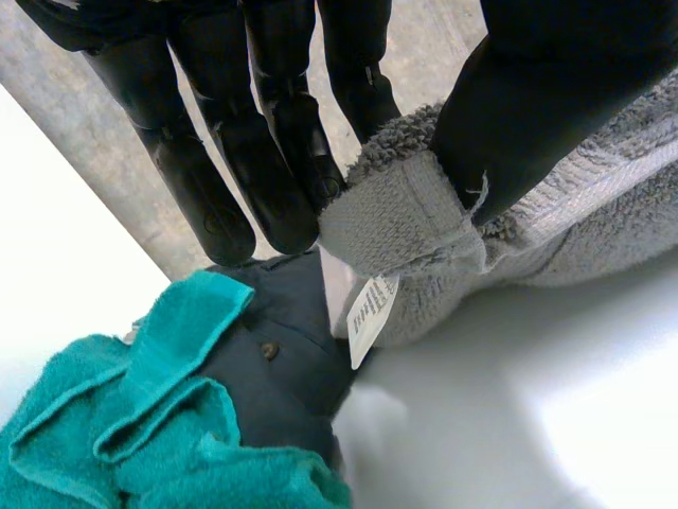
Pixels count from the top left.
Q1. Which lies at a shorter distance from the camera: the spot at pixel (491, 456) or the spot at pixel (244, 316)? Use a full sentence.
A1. Checking the spot at pixel (491, 456) against the spot at pixel (244, 316), the one with less depth is the spot at pixel (491, 456).

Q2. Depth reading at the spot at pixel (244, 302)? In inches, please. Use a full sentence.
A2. Relative to the camera, the spot at pixel (244, 302) sits at a depth of 10.8 inches.

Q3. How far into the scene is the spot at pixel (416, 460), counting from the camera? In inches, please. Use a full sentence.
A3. The spot at pixel (416, 460) has a depth from the camera of 8.0 inches.

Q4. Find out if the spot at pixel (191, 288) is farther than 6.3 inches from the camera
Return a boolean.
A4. true

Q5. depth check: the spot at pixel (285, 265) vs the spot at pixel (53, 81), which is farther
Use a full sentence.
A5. Of the spot at pixel (285, 265) and the spot at pixel (53, 81), the one farther from the camera is the spot at pixel (53, 81).

